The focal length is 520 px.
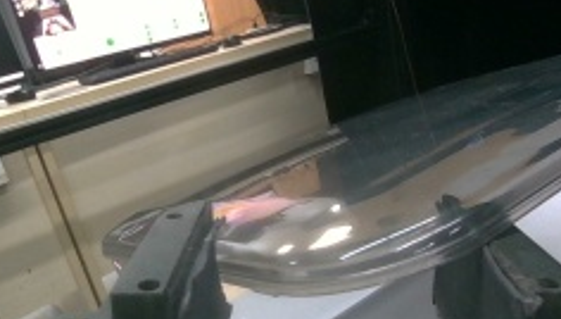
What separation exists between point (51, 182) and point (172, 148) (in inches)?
13.82

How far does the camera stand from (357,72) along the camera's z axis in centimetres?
143.3

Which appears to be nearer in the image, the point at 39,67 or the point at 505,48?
the point at 505,48

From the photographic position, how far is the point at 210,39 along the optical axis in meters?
1.833

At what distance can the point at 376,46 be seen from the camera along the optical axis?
56.94 inches

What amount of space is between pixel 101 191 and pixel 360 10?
84.6 centimetres

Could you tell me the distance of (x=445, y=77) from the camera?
150.2 cm

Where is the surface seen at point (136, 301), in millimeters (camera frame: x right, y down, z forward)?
(-20, 20, 71)

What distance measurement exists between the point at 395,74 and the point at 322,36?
0.799ft

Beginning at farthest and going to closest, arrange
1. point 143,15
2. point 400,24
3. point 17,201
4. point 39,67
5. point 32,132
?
point 143,15 → point 39,67 → point 400,24 → point 17,201 → point 32,132

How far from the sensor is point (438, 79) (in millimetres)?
1489

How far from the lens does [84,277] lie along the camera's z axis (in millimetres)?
1377

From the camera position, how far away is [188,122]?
1.530m

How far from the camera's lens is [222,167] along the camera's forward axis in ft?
5.317

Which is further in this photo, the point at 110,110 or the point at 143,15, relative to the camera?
the point at 143,15

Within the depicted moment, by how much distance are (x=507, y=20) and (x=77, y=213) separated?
3.940 feet

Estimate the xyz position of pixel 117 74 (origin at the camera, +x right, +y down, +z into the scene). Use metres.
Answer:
(-0.471, -0.241, 1.520)

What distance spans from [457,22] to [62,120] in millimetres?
1026

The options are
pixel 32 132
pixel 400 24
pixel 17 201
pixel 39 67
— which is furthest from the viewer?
pixel 39 67

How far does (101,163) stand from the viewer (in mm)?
1383

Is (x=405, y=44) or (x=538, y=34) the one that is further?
(x=405, y=44)

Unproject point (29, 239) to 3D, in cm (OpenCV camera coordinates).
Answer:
(-62.6, 19.9, 126.8)

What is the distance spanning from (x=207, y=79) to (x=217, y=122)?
459 mm
